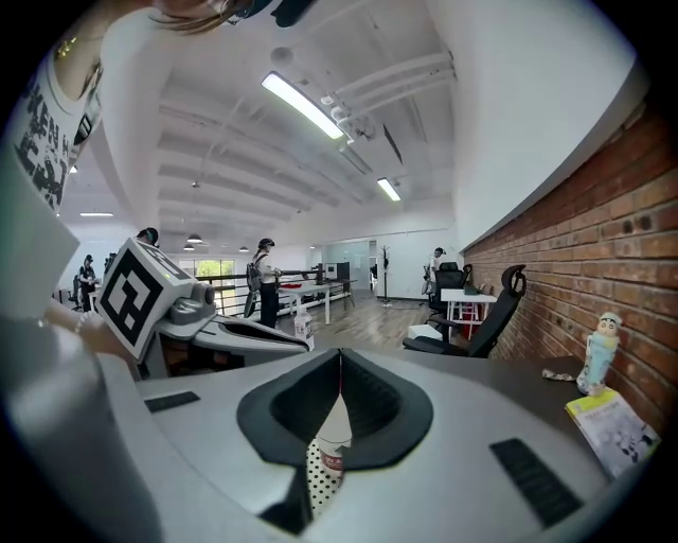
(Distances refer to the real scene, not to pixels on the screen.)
point (x=247, y=256) distance from point (x=343, y=189) = 4.03 meters
depth of point (x=443, y=169) = 2.74 meters
estimated depth of point (x=248, y=232) = 5.61 meters
point (x=461, y=202) depth estimate = 2.46 meters
point (x=247, y=256) range from camera = 5.28 meters
